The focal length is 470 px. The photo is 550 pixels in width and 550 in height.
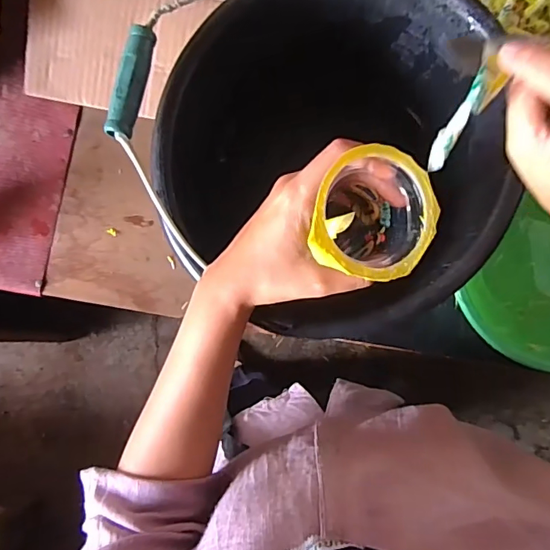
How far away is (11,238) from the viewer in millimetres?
577

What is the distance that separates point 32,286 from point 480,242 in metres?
0.498

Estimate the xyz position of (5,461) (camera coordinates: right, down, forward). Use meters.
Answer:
(-0.716, 0.498, 1.163)

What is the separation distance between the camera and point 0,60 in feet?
2.165

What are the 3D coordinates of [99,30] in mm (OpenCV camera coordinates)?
(-177, -240, 482)

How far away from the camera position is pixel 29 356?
1.220 metres

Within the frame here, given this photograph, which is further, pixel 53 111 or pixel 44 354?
pixel 44 354

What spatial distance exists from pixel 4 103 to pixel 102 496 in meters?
0.529

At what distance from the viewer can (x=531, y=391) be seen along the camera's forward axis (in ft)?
3.997

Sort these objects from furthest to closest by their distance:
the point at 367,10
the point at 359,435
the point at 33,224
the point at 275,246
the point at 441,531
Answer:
the point at 33,224 > the point at 367,10 > the point at 359,435 > the point at 275,246 > the point at 441,531

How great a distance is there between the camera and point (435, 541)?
24.1 cm

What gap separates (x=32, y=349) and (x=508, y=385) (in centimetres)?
125.7

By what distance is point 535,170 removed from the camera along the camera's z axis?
0.272 m

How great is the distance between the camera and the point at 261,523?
9.89 inches

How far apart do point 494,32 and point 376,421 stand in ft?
0.954

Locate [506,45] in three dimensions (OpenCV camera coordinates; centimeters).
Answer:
(11.1, -11.0, 25.0)

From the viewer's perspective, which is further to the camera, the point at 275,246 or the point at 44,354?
the point at 44,354

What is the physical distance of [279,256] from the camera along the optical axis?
0.296 m

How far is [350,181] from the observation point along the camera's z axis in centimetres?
31.4

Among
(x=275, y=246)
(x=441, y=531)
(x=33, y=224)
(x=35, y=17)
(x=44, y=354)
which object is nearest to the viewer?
(x=441, y=531)

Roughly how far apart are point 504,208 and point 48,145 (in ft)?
1.732

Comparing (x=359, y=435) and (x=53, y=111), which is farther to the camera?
(x=53, y=111)

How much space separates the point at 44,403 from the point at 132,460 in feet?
3.416
